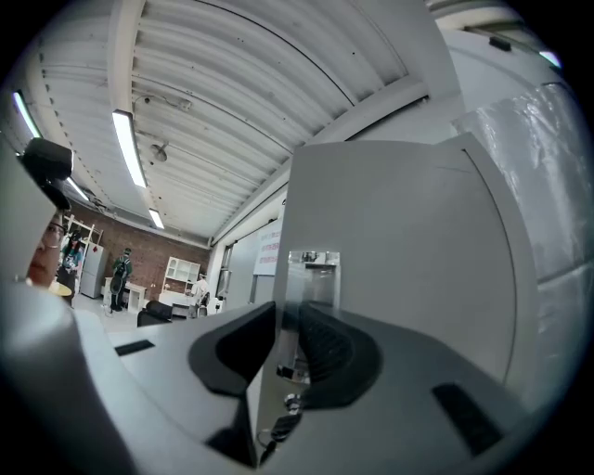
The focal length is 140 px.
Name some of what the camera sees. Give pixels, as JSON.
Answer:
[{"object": "door", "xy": [408, 261]}]

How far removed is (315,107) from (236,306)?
4.589ft

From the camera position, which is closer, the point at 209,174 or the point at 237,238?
the point at 209,174

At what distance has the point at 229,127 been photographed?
1.045 m

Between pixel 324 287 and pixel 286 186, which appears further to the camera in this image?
pixel 286 186

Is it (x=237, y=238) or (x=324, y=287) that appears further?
(x=237, y=238)

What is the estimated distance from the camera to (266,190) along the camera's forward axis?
1.633 metres

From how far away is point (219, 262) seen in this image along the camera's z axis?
371.0 centimetres

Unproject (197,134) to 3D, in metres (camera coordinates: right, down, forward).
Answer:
(-0.973, -1.035, 1.078)

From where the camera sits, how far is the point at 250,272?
475mm

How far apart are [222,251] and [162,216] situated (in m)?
1.928

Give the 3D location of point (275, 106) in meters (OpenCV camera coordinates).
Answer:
(-0.140, -1.041, 0.877)

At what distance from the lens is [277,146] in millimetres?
1249

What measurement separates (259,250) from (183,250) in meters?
4.623

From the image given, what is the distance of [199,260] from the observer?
12.951 ft

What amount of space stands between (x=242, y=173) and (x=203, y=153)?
528 mm

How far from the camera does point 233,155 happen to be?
1359 millimetres

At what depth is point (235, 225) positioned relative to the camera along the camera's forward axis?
2695 mm
